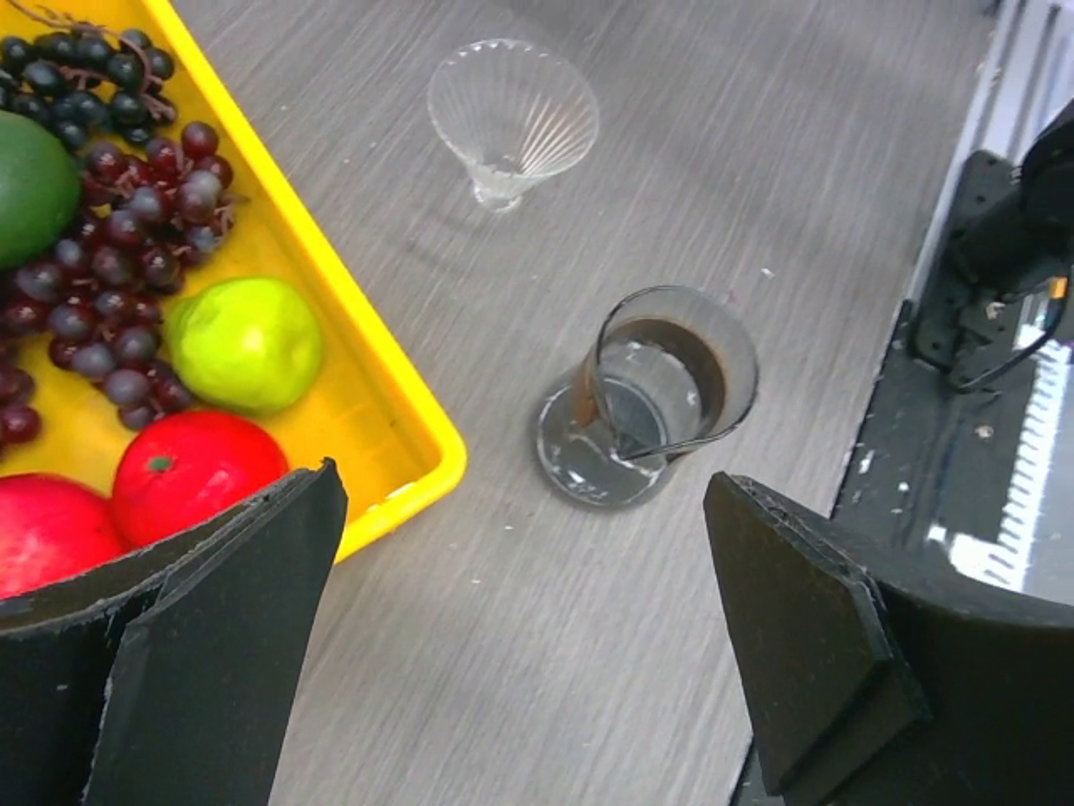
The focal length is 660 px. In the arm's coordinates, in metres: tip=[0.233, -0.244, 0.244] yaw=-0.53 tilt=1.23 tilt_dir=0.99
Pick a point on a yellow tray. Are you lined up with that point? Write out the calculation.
Yellow tray: at (371, 415)
Going straight down, the gripper lands at: (471, 580)
Error right in the picture ≈ -0.060 m
Error up in the picture ≈ 0.091 m
Picture right, in the arm's axes = (cos(yaw), sin(yaw)) = (cos(-0.53), sin(-0.53)) = (0.863, -0.506)
Picture up, in the arm's axes = (-sin(yaw), cos(yaw)) = (0.506, 0.863)
Move = error right × picture right + error up × picture up = -0.060 × (0.863, -0.506) + 0.091 × (0.506, 0.863) = (-0.006, 0.109) m
Goal = tip + move = (0.233, -0.244) + (-0.006, 0.109) = (0.227, -0.135) m
Length of the move = √((-0.006)² + 0.109²) = 0.109 m
Lined up (within 0.02 m)? 0.109 ≥ 0.02, so no
